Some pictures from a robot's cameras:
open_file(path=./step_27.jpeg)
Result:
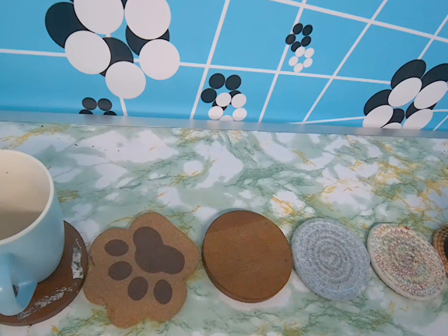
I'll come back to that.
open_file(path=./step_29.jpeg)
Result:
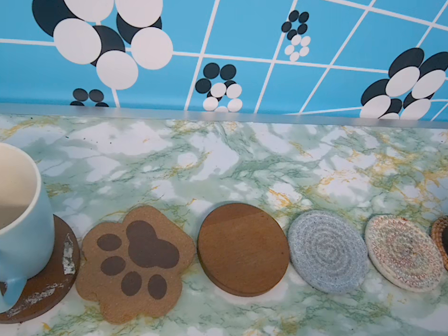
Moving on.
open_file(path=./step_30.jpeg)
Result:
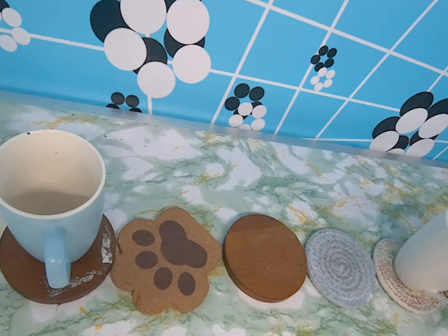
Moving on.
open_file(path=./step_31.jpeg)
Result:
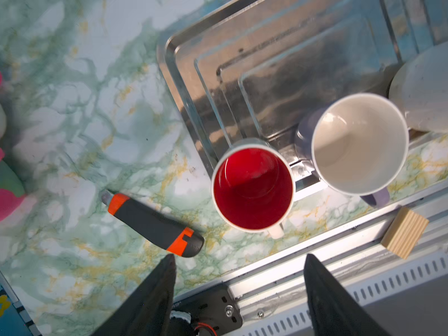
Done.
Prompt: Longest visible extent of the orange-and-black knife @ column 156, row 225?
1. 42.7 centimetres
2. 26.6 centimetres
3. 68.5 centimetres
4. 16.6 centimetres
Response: 4.

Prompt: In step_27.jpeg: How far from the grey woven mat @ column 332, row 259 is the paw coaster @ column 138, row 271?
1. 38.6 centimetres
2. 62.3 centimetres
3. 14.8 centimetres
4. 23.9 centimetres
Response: 4.

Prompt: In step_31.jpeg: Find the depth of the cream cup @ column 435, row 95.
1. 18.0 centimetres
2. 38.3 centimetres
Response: 1.

